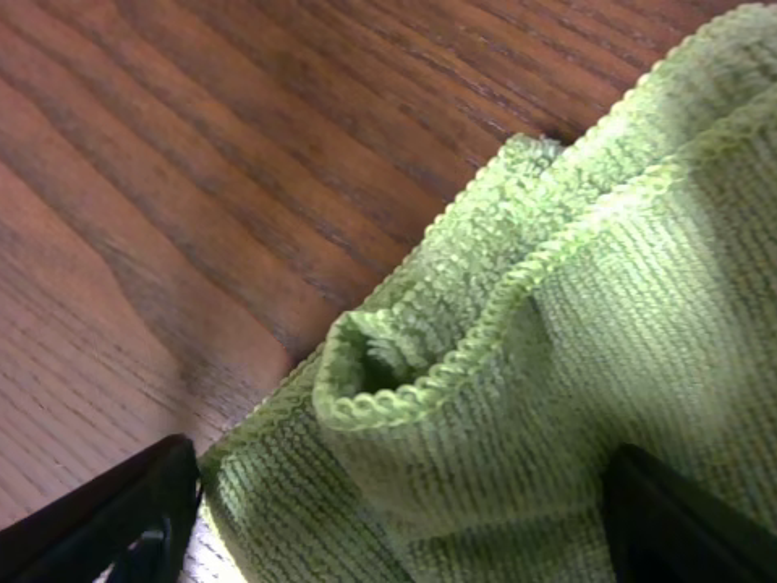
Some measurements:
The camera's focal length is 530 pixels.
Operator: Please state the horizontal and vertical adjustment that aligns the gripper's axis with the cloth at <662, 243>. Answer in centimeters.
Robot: Right by 4.5 cm and up by 4.1 cm
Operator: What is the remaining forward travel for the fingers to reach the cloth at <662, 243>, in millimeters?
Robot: Around 12 mm
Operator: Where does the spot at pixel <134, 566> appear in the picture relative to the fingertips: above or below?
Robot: Below
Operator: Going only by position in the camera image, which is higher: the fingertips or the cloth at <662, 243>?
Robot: The cloth at <662, 243>
